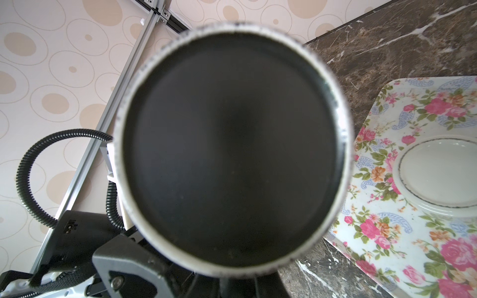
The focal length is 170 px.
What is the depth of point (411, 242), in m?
0.228
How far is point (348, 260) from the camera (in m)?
0.276
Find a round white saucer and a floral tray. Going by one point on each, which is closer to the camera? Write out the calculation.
Round white saucer: at (434, 169), depth ≈ 17.8 cm
Floral tray: at (415, 250), depth ≈ 22.3 cm
Compare the depths: 17.8 < 22.3
Answer: round white saucer
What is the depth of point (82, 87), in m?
0.539
